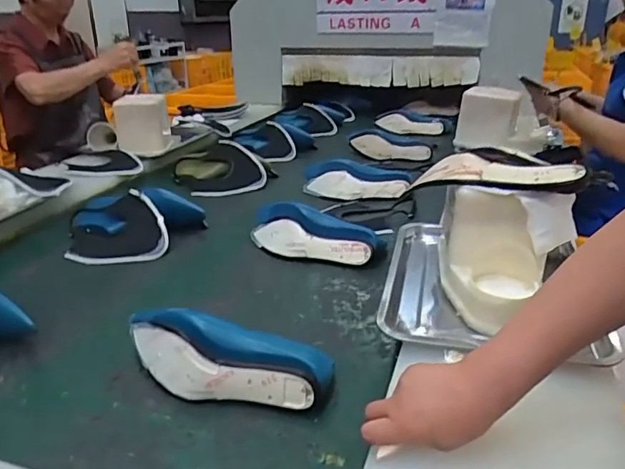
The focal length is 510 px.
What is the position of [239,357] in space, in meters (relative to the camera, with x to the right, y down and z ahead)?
(-0.090, 0.152, 0.632)

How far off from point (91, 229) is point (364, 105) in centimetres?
162.7

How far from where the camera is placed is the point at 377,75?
7.536ft

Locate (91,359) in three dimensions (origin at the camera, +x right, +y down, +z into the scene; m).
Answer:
(-0.326, 0.184, 0.754)

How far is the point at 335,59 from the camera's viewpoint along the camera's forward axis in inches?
88.74

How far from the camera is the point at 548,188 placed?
2.144ft

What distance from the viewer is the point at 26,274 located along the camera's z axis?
101.6 centimetres

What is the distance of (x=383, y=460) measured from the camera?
18.90 inches

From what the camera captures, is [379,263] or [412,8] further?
[412,8]

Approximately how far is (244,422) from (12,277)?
660 millimetres

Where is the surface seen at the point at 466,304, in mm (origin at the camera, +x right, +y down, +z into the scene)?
(213, 97, 707)

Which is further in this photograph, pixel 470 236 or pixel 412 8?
pixel 412 8

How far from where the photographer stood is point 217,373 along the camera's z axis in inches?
24.47

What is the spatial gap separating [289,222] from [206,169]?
0.551 m

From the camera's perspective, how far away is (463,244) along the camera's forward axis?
0.702 meters

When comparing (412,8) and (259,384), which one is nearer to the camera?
(259,384)

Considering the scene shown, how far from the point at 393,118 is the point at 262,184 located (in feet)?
3.073

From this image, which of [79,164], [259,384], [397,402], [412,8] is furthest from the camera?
[412,8]

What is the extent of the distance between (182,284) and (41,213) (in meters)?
0.439

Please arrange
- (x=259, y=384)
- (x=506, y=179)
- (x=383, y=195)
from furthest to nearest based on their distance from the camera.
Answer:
1. (x=383, y=195)
2. (x=506, y=179)
3. (x=259, y=384)

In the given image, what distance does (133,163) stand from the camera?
4.946 ft

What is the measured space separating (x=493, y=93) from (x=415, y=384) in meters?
1.259

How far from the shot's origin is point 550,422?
545 mm
